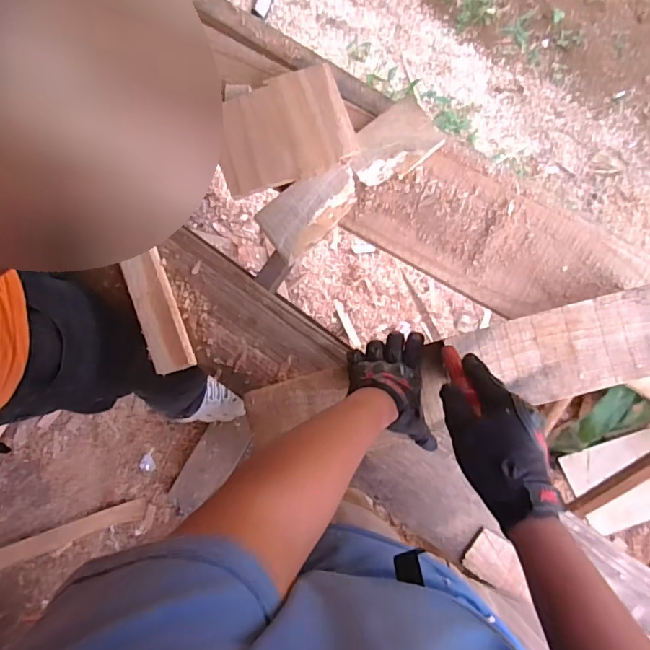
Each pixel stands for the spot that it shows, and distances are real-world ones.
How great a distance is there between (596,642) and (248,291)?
1.852ft

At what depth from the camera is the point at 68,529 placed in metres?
1.39

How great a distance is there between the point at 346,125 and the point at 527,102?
1.73 meters

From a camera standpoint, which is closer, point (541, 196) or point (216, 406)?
point (541, 196)

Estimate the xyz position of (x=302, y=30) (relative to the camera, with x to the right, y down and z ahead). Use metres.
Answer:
(-0.089, -1.165, 1.934)

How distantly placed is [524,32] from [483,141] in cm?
49.8

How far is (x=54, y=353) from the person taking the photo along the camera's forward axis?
660 millimetres

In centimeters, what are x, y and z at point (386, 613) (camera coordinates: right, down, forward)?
(4.0, 18.7, 31.6)

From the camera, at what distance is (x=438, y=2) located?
6.593 ft

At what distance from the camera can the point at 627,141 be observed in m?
2.07

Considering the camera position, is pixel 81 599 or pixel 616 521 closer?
pixel 81 599

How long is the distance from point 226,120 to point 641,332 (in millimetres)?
636

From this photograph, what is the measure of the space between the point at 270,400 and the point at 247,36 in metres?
0.57

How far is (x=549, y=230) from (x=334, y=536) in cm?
52.2

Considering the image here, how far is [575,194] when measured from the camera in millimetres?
2000

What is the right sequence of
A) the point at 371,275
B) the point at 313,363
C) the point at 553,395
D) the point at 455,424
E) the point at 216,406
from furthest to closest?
the point at 371,275 > the point at 216,406 > the point at 313,363 > the point at 553,395 > the point at 455,424

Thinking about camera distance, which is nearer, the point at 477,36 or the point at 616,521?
the point at 616,521

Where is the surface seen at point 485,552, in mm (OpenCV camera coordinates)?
(224, 316, 678)

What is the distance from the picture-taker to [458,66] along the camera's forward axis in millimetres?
2035

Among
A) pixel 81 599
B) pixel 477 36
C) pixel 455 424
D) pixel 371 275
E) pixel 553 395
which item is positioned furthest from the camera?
pixel 477 36

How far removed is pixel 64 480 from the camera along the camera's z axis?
1367 millimetres

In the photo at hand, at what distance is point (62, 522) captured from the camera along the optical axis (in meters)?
1.37

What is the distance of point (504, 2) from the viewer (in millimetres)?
1995
